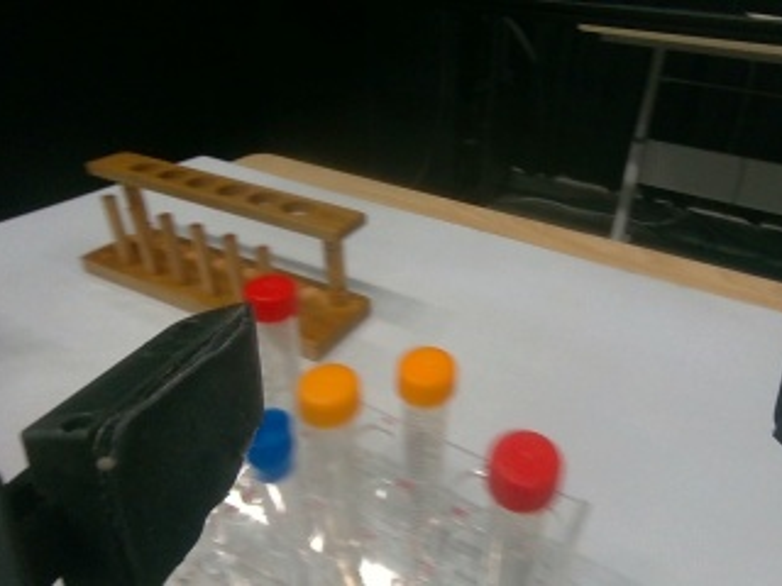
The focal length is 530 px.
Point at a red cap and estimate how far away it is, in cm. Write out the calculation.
Pixel: (524, 455)
Edges: (525, 430), (525, 511)
Size in pixels = 511 - 430 = 81 px
Physical size: about 2.1 cm
Distance from the camera = focal length * physical size / size in pixels = 530 * 2.1 / 81 = 13.7 cm
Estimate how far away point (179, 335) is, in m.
0.074
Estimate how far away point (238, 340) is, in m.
0.078
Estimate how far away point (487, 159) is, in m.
1.774
